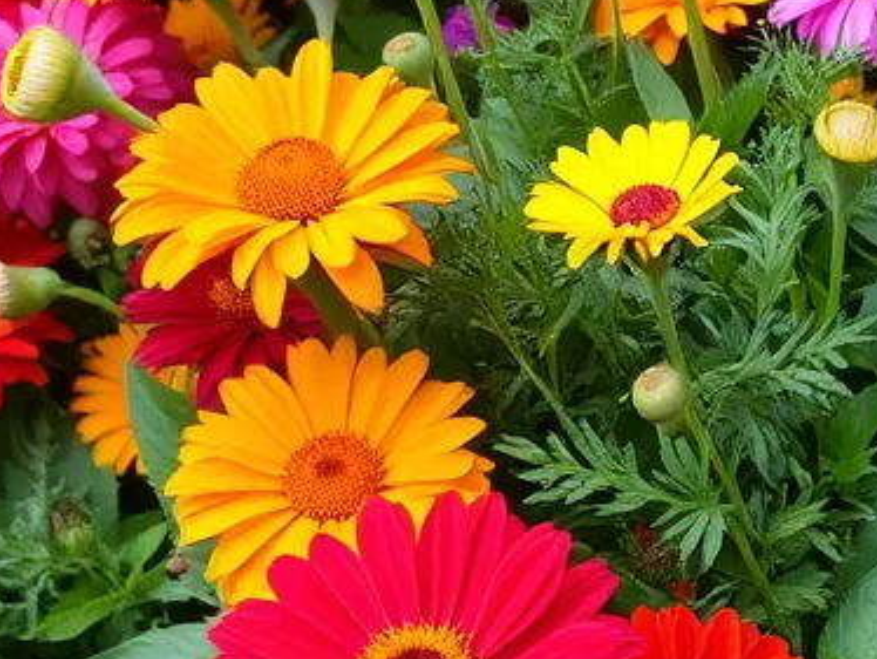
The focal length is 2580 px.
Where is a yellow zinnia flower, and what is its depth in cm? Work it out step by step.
Location: (289, 179)
Opposite edges: (118, 207), (463, 155)
Apparent size = sqrt((463 - 118)^2 + (207 - 155)^2) = 349 px
Physical size ≈ 8.5 cm
Depth = focal length * physical size / apparent size = 2580 * 8.5 / 349 = 62.8 cm
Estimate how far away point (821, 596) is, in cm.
68.1
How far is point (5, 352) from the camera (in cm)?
74.9
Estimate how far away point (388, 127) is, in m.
0.635
